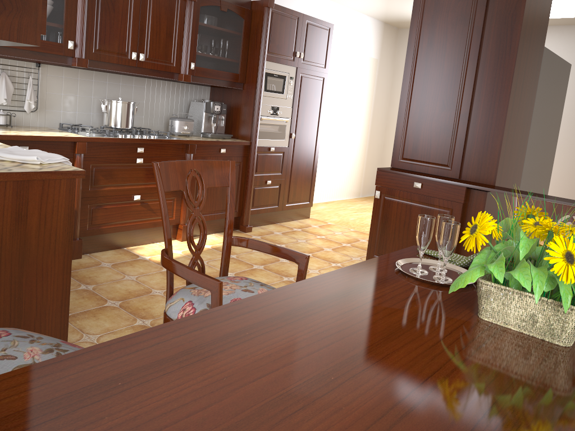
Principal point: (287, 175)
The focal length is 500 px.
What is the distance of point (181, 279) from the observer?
3.13 meters

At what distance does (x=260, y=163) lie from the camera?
4.54 meters

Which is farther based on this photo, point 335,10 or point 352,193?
point 352,193

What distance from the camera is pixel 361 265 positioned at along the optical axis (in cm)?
128

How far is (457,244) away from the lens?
124 inches

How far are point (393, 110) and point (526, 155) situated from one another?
3.79 metres

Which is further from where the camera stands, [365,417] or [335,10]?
[335,10]

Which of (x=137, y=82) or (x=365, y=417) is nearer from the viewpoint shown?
(x=365, y=417)

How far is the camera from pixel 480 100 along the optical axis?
3157 mm

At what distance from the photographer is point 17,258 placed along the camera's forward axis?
70.5 inches

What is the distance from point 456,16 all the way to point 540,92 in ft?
2.96

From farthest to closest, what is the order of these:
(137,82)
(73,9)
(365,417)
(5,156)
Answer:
(137,82) > (73,9) > (5,156) > (365,417)

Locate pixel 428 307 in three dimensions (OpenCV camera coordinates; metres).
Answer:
(0.29, 0.28, 1.04)

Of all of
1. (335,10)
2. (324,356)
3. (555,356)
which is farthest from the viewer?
(335,10)

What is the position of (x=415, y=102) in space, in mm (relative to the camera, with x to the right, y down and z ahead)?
(880, -506, 3419)

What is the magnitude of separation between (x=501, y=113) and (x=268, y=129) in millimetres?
2111

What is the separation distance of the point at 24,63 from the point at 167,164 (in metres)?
2.52

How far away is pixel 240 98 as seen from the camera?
4435mm

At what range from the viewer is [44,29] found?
175 cm

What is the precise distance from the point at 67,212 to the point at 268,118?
2.76 m

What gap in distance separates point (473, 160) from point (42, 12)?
8.42 feet

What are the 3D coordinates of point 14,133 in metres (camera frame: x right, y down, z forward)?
(-1.62, -0.25, 2.95)

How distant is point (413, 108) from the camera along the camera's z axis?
11.3 ft
